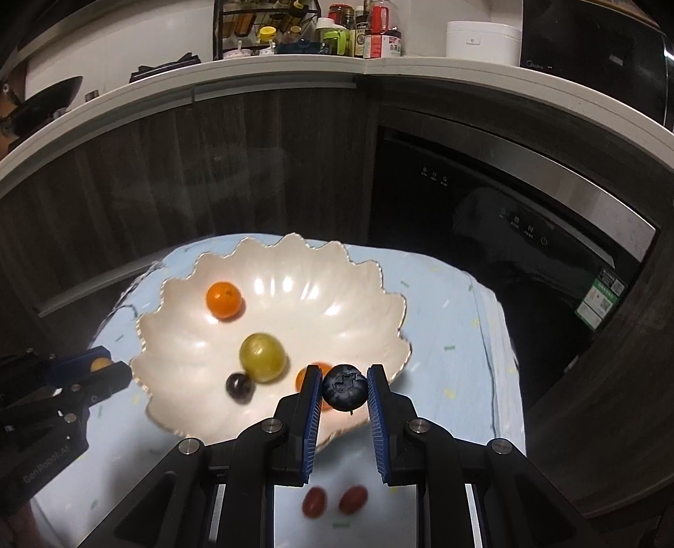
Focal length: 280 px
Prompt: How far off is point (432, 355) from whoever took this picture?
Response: Relative to the camera, point (432, 355) sits at a depth of 0.294 m.

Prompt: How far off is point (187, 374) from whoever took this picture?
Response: Relative to the camera, point (187, 374) sits at a depth of 0.256 m.

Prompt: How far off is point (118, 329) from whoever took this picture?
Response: Relative to the camera, point (118, 329) sits at a depth of 0.306 m.

